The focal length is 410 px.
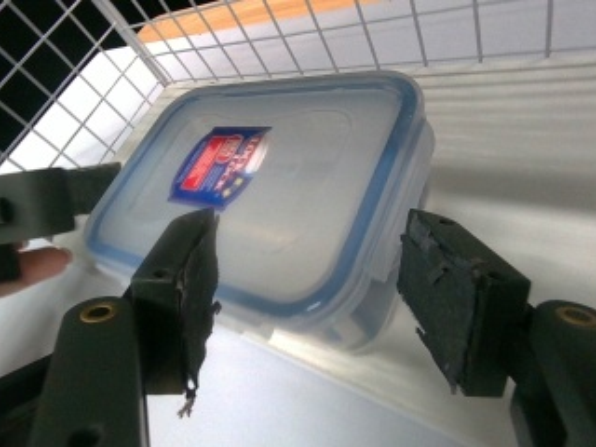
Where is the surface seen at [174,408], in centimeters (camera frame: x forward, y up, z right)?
(17.7, -8.3, -5.6)

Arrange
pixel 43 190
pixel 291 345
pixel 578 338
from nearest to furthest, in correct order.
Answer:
pixel 578 338 < pixel 43 190 < pixel 291 345

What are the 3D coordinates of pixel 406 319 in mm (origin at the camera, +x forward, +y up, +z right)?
(141, -33, 37)

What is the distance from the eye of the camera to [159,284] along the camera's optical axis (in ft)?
0.23

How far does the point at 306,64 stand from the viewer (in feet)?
0.84

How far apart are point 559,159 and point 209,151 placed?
5.04 inches

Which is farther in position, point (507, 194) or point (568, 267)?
point (507, 194)

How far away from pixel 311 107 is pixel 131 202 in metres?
0.09

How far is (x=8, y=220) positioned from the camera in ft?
0.43

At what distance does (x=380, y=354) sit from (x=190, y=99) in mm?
134

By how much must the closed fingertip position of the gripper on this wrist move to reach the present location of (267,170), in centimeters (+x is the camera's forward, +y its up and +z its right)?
(0.8, 2.2, -1.0)

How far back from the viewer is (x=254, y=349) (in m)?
0.18

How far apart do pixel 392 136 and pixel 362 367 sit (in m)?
0.08

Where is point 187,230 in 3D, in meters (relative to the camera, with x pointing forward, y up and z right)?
(0.090, -0.001, -0.025)

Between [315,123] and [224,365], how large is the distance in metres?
0.12

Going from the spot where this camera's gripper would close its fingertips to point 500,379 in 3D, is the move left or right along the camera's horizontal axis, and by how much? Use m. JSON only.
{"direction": "right", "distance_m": 0.035}

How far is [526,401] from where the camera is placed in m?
0.07

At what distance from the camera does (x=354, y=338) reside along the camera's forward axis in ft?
0.46

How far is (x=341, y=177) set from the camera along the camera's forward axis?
0.324 feet

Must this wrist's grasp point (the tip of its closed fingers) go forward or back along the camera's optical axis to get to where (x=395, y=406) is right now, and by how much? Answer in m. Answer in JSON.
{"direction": "forward", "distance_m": 0.029}

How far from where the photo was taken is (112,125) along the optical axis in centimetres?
36.1

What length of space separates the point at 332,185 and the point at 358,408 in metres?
0.09

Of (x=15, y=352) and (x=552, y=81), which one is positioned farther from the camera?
(x=15, y=352)

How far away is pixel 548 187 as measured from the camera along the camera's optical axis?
0.15 m

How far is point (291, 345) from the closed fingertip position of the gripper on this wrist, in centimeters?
6.8

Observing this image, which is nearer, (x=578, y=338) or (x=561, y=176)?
(x=578, y=338)

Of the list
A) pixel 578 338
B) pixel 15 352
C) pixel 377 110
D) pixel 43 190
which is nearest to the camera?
pixel 578 338
